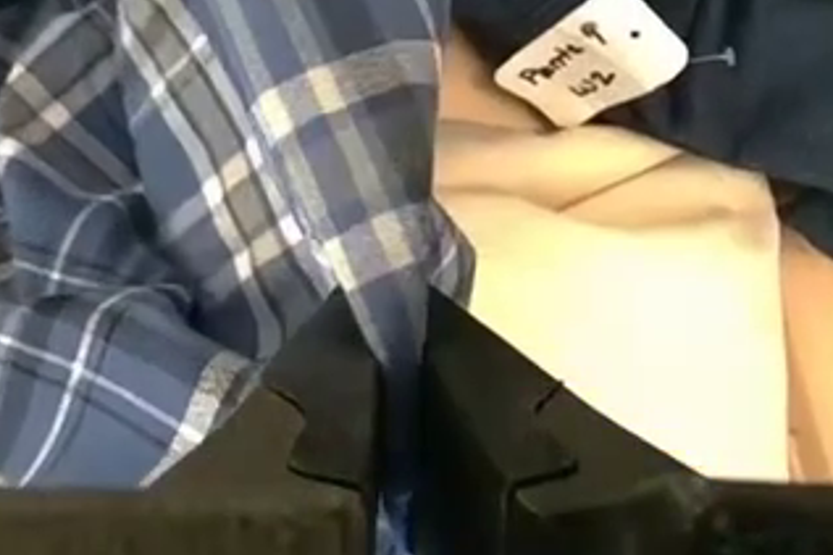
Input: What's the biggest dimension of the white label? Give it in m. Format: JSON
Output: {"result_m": 0.046}
